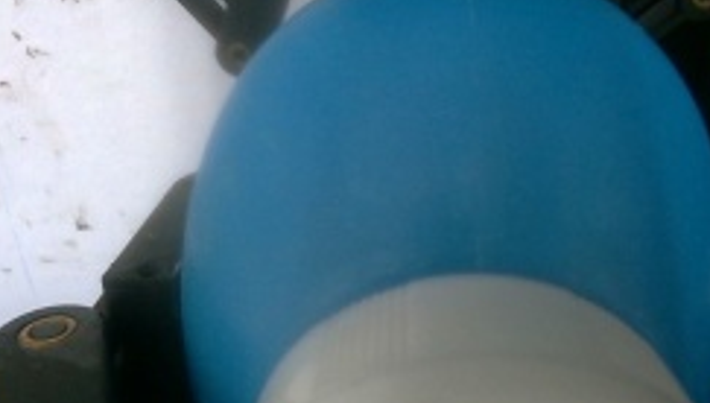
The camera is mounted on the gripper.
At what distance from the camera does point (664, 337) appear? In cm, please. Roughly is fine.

Looks like 8 cm.

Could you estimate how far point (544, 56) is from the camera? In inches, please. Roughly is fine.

The depth is 3 in.

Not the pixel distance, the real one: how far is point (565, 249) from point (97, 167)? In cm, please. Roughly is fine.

About 29 cm.

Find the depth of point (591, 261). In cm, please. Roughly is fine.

It's roughly 8 cm from the lens.

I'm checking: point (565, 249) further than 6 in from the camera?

no

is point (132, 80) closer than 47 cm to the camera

yes

